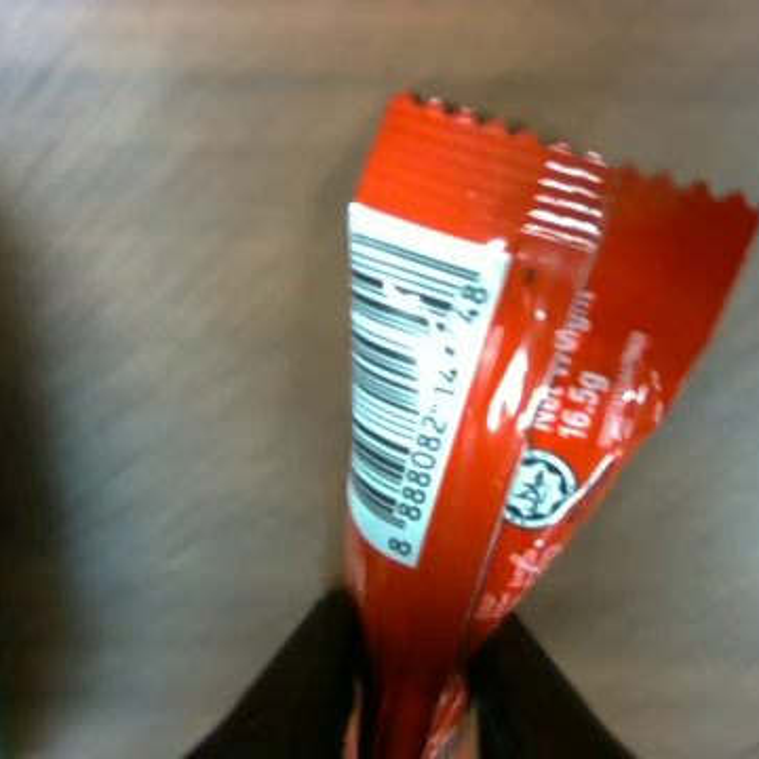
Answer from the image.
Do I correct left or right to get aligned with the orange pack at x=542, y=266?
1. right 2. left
1
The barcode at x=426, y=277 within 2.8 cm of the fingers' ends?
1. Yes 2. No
2
